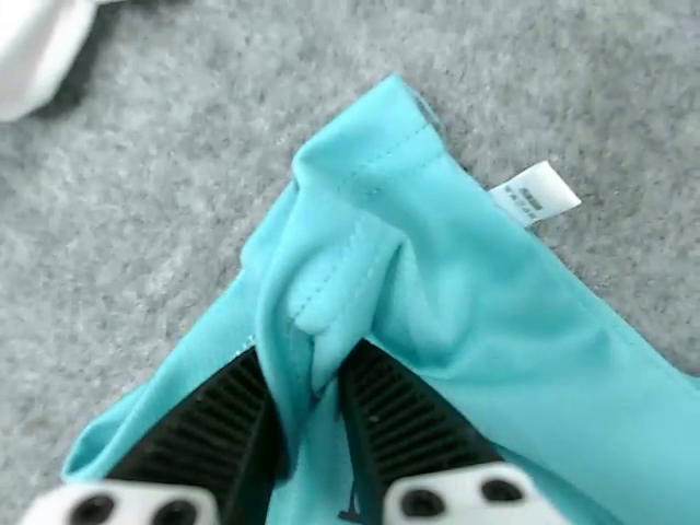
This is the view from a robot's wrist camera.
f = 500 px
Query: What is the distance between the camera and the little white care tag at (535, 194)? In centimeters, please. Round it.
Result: 12cm
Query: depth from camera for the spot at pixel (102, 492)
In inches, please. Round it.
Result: 3in
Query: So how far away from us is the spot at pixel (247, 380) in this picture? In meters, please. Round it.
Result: 0.11m
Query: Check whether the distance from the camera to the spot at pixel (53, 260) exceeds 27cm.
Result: Nope
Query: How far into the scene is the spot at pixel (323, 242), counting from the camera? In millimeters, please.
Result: 115mm
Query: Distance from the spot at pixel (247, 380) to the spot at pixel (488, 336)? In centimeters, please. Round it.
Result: 6cm
